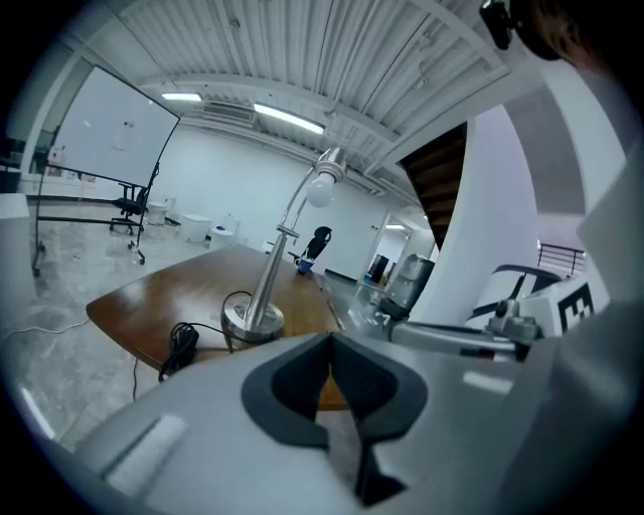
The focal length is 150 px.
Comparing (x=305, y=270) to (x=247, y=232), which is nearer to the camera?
(x=305, y=270)

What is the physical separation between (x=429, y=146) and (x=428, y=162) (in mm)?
239

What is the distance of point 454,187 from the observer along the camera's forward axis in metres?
1.600

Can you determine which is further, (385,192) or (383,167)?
(385,192)

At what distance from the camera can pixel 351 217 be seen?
338.7cm

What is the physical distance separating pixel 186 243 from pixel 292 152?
2.768 metres

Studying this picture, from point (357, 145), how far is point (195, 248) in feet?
11.131

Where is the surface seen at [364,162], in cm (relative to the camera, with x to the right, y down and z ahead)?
(80.5, -189.9, 270.2)

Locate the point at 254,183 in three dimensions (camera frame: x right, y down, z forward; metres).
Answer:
(-1.487, -1.554, 2.854)

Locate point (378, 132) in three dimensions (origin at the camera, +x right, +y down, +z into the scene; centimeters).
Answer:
(73.8, -170.0, 165.5)

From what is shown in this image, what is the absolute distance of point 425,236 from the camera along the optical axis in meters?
3.035

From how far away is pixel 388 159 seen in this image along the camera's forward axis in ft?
6.764

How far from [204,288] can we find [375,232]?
3.606m

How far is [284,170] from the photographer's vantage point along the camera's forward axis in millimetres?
2943

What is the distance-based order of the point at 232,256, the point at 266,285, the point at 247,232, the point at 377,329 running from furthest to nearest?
the point at 247,232 → the point at 377,329 → the point at 232,256 → the point at 266,285

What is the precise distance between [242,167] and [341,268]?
3.173m

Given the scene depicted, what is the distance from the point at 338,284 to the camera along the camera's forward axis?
116.09 inches

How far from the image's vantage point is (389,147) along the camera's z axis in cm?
182.2

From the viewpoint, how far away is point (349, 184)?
3.269m

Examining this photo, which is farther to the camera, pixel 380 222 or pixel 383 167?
pixel 380 222

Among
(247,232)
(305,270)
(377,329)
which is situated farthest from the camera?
(247,232)

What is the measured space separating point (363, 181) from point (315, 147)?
1.263 metres

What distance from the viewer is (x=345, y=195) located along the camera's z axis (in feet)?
10.796
